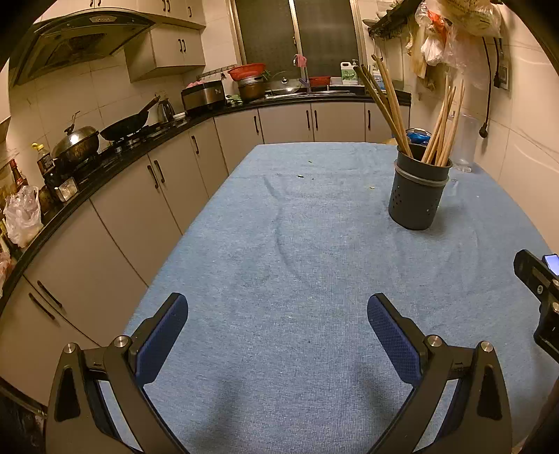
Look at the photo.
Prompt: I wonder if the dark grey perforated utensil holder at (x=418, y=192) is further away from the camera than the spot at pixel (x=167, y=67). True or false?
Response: false

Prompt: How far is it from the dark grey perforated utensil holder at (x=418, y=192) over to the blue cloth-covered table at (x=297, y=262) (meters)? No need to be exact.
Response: roughly 0.18 meters

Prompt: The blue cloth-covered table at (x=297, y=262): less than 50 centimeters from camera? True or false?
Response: true

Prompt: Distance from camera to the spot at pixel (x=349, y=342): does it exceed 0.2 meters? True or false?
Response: false

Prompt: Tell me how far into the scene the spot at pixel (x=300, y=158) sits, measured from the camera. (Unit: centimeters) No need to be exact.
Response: roughly 49 centimeters

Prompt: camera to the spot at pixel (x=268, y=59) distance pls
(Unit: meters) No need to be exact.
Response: roughly 1.51 meters

